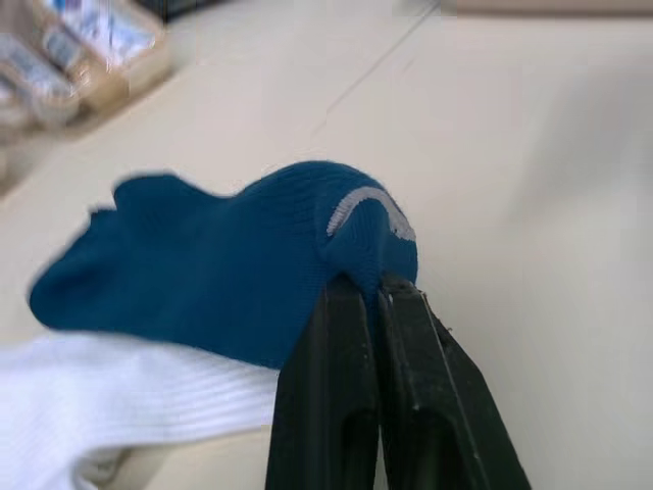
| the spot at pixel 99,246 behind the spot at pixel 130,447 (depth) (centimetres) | 6 |
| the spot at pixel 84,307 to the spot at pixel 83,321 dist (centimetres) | 1 |
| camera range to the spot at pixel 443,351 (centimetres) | 7 |
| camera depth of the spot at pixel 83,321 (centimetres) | 16 |
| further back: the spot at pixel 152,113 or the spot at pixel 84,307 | spot at pixel 152,113 |
